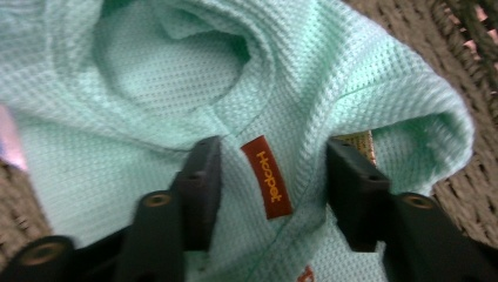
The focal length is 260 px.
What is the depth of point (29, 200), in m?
0.098
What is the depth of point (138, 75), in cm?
9.2
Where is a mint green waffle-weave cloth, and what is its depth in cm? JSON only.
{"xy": [135, 78], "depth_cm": 9.1}
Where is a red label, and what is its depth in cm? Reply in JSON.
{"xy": [256, 148], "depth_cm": 9.3}
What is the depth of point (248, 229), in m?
0.092
